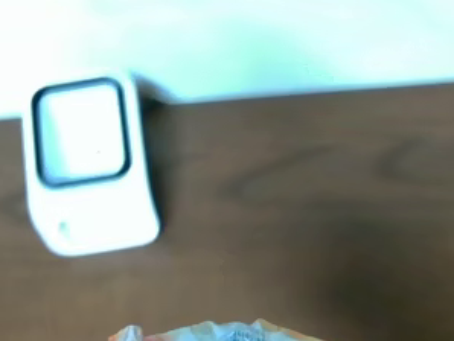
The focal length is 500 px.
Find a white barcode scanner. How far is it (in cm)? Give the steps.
Position in the image: (86, 172)
Endpoints: (71, 83), (100, 251)
Apparent size = √((100 - 71)² + (251 - 83)²) = 170 px
Real size ≈ 13.2 cm
Depth = focal length · real size / apparent size = 500 · 13.2 / 170 = 38.8 cm
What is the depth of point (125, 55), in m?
0.429
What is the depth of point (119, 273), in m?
0.395
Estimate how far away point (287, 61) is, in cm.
44.0
